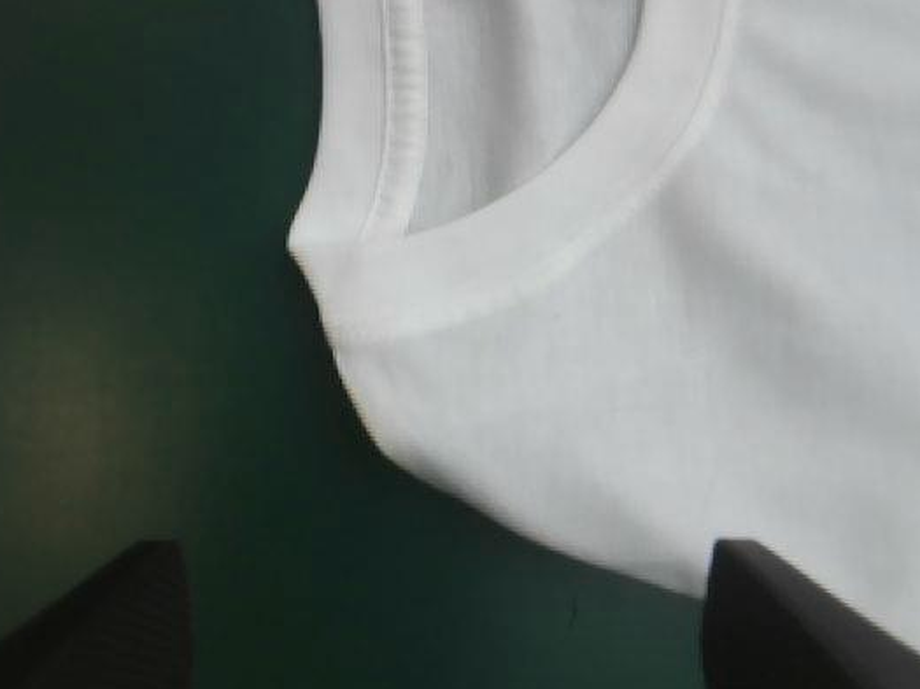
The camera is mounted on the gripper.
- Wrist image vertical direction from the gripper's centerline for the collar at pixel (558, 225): up
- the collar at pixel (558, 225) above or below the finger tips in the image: above
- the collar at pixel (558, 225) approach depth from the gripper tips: 0.116 m
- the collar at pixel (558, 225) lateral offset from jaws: right: 0.028 m
